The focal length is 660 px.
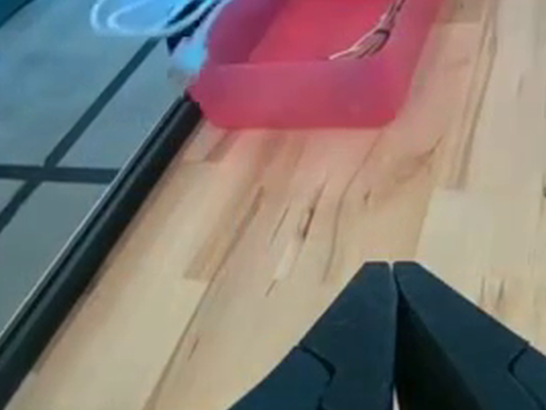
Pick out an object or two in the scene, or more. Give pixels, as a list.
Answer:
- red bin (371, 29)

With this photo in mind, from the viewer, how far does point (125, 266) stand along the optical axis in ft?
1.607

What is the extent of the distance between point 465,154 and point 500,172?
31 mm

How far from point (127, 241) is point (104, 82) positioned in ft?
7.351

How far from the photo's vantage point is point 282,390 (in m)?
0.066

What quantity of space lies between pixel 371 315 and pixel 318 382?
0.064 ft

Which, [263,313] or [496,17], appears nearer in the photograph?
[263,313]

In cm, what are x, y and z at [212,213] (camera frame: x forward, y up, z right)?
(50.2, -0.6, -4.4)

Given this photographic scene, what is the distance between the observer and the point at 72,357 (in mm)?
442

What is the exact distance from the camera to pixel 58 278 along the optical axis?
483 mm

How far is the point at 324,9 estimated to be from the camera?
2.224 ft

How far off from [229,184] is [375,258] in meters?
0.152

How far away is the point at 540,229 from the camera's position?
0.387m

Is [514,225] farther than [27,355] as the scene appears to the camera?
No

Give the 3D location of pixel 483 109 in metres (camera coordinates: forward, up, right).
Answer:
(0.483, 0.072, 0.159)

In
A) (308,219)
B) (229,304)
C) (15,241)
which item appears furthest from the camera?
(15,241)

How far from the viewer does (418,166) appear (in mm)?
462

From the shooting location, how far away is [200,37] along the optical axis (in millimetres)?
568
